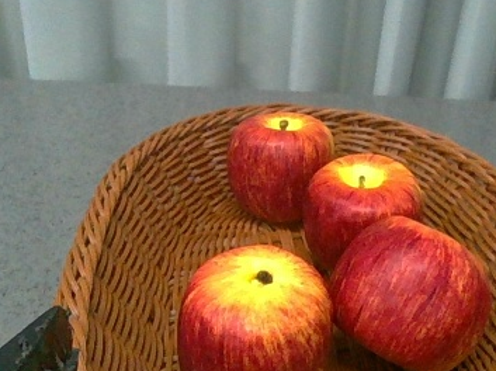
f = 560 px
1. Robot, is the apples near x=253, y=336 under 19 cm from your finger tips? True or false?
True
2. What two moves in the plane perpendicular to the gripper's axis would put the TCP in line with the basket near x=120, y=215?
Left 7.7 cm, then down 9.2 cm
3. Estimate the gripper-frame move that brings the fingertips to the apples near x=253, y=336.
Left 0.7 cm, then down 8.9 cm, then forward 8.1 cm
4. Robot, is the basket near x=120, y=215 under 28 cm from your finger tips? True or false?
True
